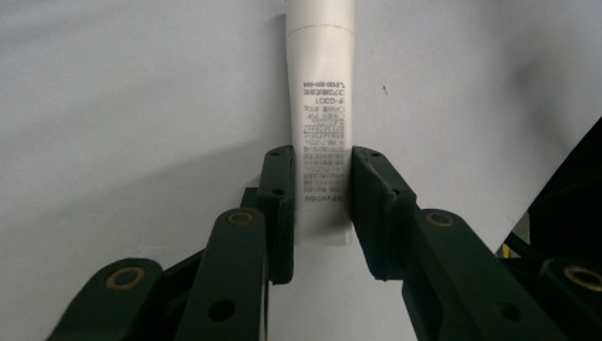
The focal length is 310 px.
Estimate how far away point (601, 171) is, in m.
0.255
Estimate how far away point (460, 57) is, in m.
0.179
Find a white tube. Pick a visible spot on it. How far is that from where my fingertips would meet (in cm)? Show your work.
Where the fingertips would meet: pixel (328, 176), depth: about 11.2 cm
White tube: pixel (320, 37), depth: about 9.5 cm
Ahead = object depth - fingertip depth = 9.5 - 11.2 = -1.7 cm
Right of the fingertips: about -0.4 cm
Down from the fingertips: about -4.3 cm
Total distance = sqrt(ahead^2 + right^2 + down^2) = sqrt((-1.7)^2 + (-0.4)^2 + (-4.3)^2) = 4.6 cm
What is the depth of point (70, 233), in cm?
8.6
